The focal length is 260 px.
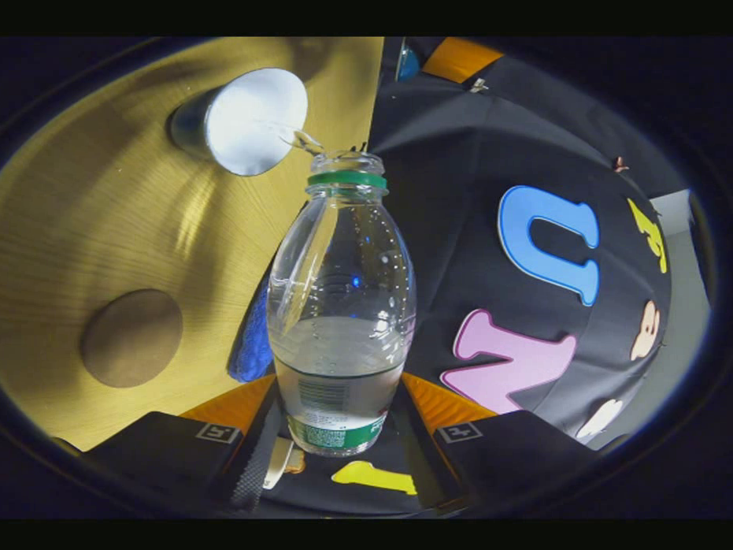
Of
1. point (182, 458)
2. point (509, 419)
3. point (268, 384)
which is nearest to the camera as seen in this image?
point (182, 458)

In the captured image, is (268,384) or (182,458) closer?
(182,458)

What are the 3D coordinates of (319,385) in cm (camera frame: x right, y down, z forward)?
(-1.9, 5.2, 9.8)

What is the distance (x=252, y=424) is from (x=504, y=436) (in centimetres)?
9.9

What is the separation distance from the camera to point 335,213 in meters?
0.099

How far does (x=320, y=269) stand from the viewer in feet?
0.310

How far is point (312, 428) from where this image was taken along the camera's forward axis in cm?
10.9

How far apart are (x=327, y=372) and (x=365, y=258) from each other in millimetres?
53

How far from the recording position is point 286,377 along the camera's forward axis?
104 millimetres

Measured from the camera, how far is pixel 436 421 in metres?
0.089

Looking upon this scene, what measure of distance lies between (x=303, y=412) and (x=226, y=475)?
6.4cm

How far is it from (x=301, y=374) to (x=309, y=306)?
0.114ft

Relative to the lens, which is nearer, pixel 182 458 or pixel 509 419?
pixel 182 458

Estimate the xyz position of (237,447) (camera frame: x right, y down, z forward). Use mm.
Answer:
(-42, 66, 60)

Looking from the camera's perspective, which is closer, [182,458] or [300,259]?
[182,458]

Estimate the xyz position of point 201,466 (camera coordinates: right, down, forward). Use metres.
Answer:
(-0.045, 0.061, 0.042)

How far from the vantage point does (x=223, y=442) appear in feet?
0.189

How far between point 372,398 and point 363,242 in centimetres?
7.8

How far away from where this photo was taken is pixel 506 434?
0.219 ft

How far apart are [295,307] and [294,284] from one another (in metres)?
0.010

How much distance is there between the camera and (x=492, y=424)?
0.246 ft

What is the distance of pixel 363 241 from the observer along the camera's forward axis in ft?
0.321

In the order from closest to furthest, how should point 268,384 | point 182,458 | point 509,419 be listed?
point 182,458 < point 509,419 < point 268,384
